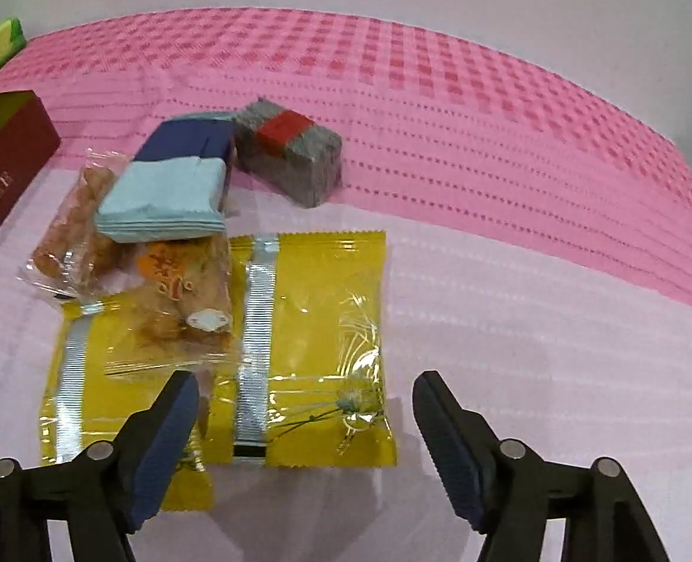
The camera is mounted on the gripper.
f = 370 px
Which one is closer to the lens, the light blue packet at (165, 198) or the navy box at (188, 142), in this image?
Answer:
the light blue packet
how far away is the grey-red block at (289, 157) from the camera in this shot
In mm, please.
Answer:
168 mm
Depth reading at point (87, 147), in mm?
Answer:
200 mm
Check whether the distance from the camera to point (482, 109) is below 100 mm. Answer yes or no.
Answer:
no
